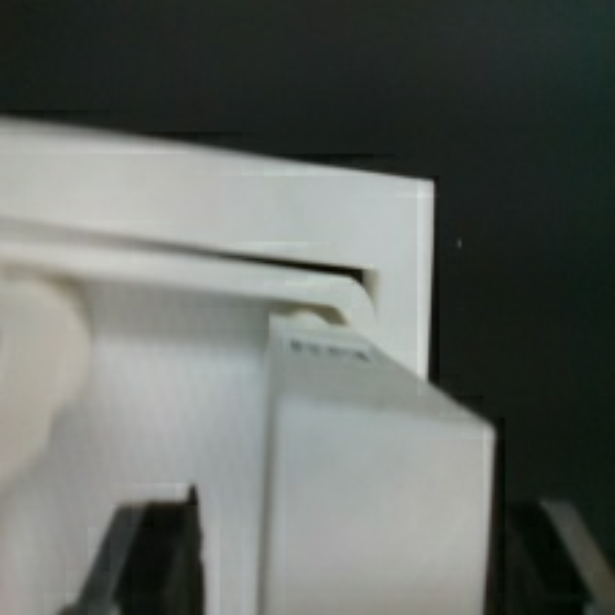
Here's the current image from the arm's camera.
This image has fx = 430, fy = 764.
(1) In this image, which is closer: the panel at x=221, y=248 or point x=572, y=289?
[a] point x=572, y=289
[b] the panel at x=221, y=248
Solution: [b]
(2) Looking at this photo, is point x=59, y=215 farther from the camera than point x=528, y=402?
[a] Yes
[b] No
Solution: [b]
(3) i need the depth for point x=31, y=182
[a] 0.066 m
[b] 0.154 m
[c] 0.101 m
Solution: [b]
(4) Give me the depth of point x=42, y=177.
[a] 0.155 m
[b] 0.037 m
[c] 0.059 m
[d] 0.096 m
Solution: [a]
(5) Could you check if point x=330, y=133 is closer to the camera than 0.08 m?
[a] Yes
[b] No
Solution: [b]
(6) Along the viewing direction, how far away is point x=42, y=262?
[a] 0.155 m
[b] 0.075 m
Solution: [a]
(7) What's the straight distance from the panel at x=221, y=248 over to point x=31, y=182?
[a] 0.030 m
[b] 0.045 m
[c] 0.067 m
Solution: [c]
